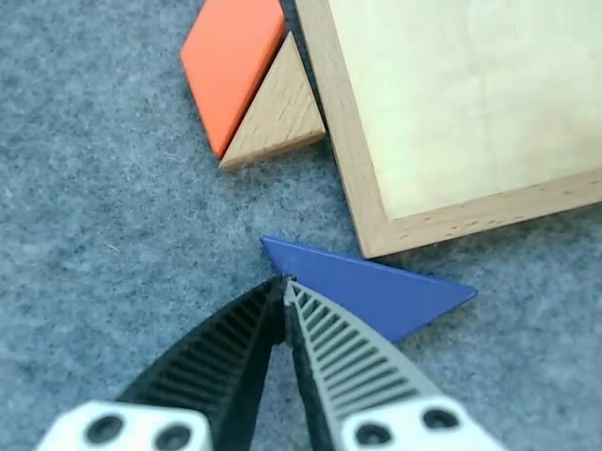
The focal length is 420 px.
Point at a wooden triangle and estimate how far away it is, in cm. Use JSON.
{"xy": [280, 122], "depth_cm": 12.7}
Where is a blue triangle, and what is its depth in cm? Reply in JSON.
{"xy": [396, 301], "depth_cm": 12.0}
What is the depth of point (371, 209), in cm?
12.3
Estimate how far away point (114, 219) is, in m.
0.136
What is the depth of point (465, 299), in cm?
11.9
